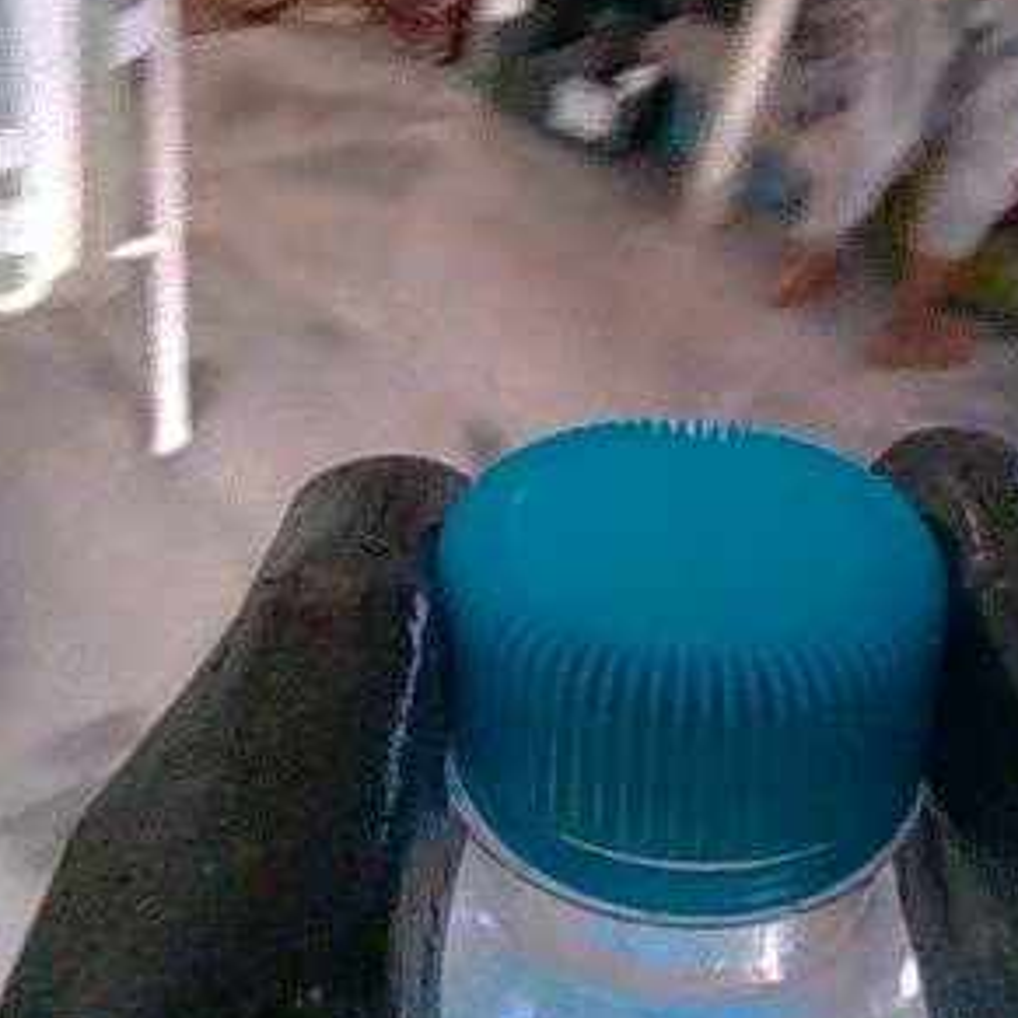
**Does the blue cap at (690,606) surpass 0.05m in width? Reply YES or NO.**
NO

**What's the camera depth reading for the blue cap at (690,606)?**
Maybe 0.075m.

